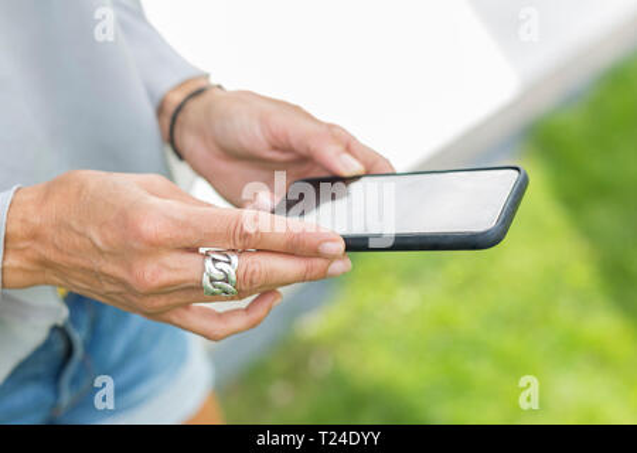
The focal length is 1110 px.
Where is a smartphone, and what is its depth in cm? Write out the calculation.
Location: (411, 208)
Endpoints: (275, 211), (518, 203)
Span in the image = sqrt((518 - 275)^2 + (211 - 203)^2) = 243 px
Real span: about 12.8 cm
Distance from the camera = focal length * real span / span in the image = 1110 * 12.8 / 243 = 58.5 cm
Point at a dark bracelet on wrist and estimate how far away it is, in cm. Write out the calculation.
Location: (177, 112)
Endpoints: (170, 146), (201, 87)
Span in the image = sqrt((201 - 170)^2 + (146 - 87)^2) = 67 px
Real span: about 4.2 cm
Distance from the camera = focal length * real span / span in the image = 1110 * 4.2 / 67 = 69.6 cm
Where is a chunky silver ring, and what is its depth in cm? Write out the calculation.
Location: (220, 272)
Endpoints: (220, 251), (220, 295)
Span in the image = 295 - 251 = 44 px
Real span: about 2.2 cm
Distance from the camera = focal length * real span / span in the image = 1110 * 2.2 / 44 = 55.5 cm
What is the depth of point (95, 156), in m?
0.668
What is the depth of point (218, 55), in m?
0.731
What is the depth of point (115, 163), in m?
0.674
